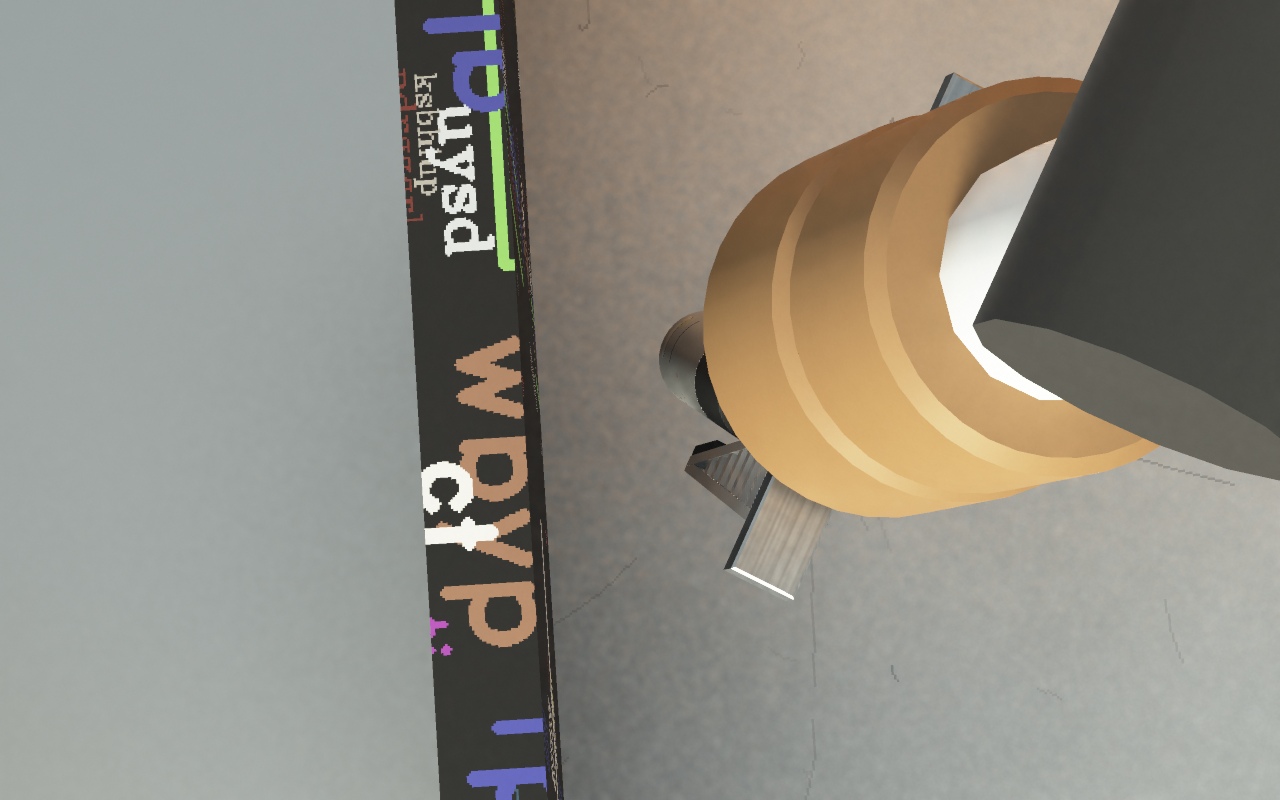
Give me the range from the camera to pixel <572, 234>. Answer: about 1170 millimetres
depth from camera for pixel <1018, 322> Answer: about 716 millimetres
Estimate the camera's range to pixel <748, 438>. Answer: about 881 millimetres
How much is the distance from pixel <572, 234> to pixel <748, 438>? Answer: about 295 millimetres
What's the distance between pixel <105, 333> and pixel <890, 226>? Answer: about 1299 millimetres
